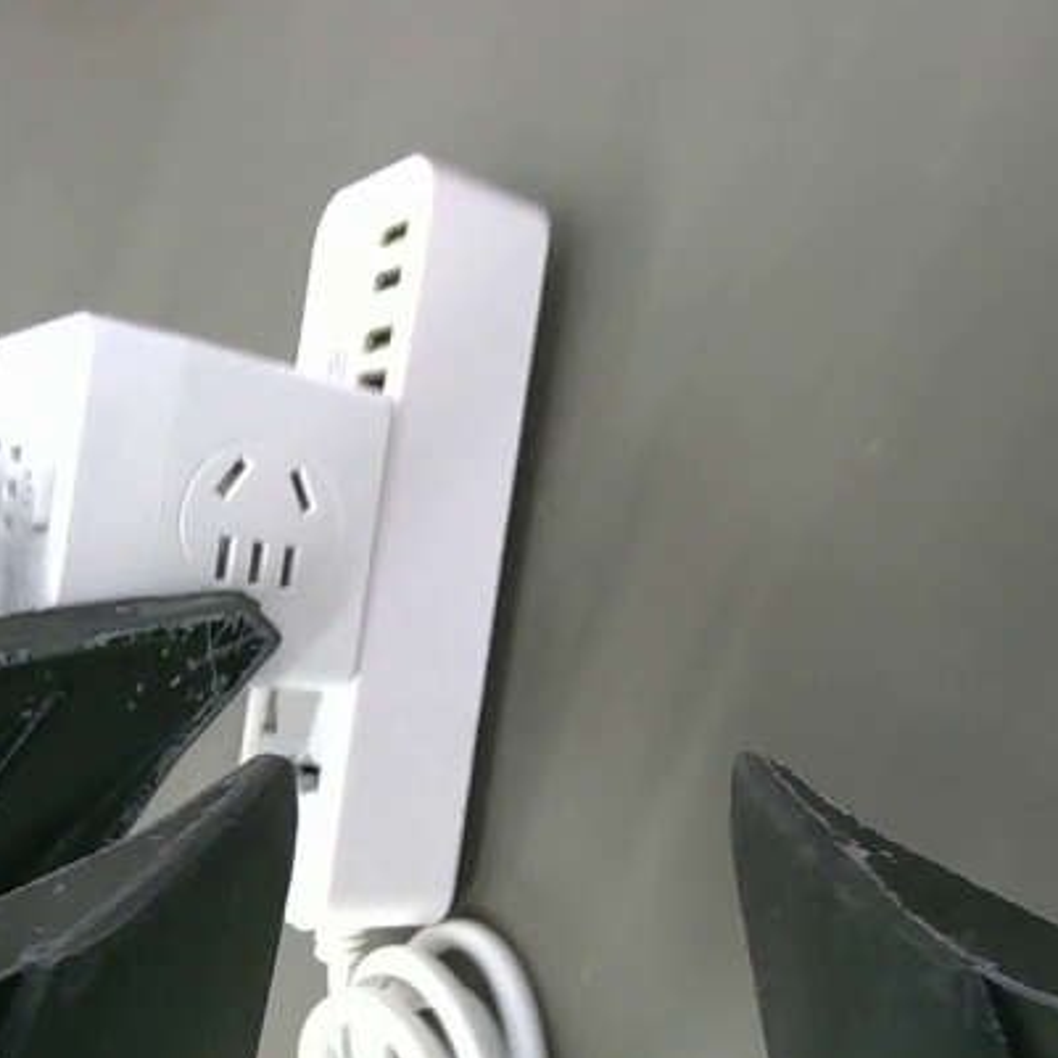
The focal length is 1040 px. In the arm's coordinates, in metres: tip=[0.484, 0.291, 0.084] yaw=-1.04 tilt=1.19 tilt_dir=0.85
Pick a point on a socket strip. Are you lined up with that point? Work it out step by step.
Socket strip: at (434, 470)
Spot straight below the gripper: (712, 796)
Error right in the picture ≈ -0.042 m
Error up in the picture ≈ 0.064 m
Picture right, in the arm's axes = (cos(yaw), sin(yaw)) = (cos(-1.04), sin(-1.04)) = (0.506, -0.862)
Picture up, in the arm's axes = (-sin(yaw), cos(yaw)) = (0.862, 0.506)
Move = error right × picture right + error up × picture up = -0.042 × (0.506, -0.862) + 0.064 × (0.862, 0.506) = (0.034, 0.069) m
Goal = tip + move = (0.484, 0.291) + (0.034, 0.069) = (0.518, 0.360) m
Distance to move = √(0.034² + 0.069²) = 0.077 m
Lined up (within 0.02 m)? 0.077 ≥ 0.02, so no
